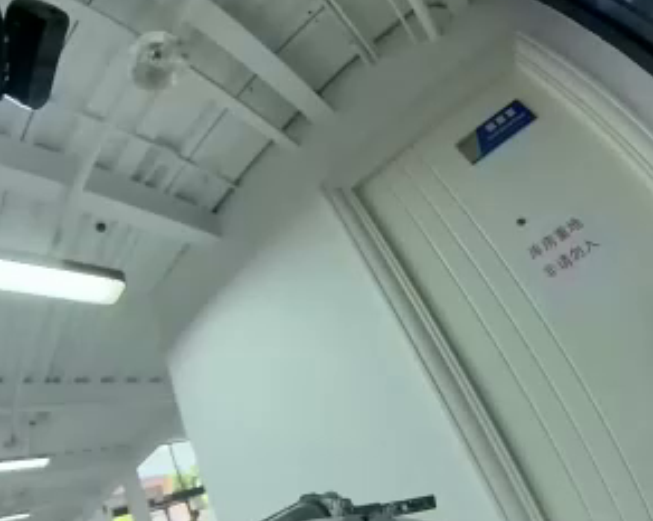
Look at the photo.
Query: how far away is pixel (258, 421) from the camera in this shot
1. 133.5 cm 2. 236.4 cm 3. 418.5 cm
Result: 1.
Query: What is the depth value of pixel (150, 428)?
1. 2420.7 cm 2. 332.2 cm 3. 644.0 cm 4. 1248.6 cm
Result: 2.
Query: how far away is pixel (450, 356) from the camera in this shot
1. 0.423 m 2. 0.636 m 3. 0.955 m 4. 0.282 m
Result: 3.
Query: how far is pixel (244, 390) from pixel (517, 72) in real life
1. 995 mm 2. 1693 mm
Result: 2.
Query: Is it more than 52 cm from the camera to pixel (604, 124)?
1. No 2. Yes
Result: 2.
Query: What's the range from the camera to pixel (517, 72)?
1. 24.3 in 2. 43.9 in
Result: 2.
